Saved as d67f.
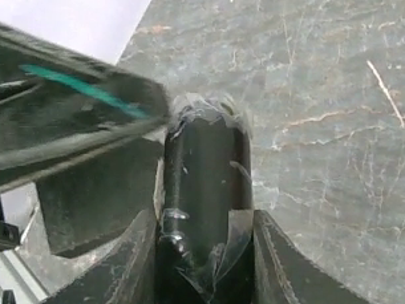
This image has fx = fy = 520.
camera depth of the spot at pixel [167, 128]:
144 mm.
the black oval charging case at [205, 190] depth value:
126 mm.
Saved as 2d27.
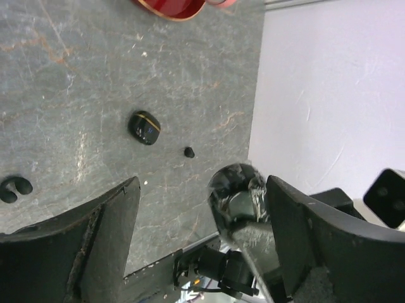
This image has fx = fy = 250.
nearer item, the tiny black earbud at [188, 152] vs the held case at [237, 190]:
The held case.
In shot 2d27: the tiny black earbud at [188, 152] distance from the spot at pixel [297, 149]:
427 mm.
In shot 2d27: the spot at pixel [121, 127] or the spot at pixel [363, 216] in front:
The spot at pixel [363, 216].
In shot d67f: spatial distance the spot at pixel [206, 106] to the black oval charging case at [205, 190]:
28 mm.
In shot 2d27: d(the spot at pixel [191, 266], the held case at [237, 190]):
460 mm.
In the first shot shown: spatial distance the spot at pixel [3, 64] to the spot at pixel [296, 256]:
96 mm.
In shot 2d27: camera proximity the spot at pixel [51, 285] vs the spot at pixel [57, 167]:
The spot at pixel [51, 285].
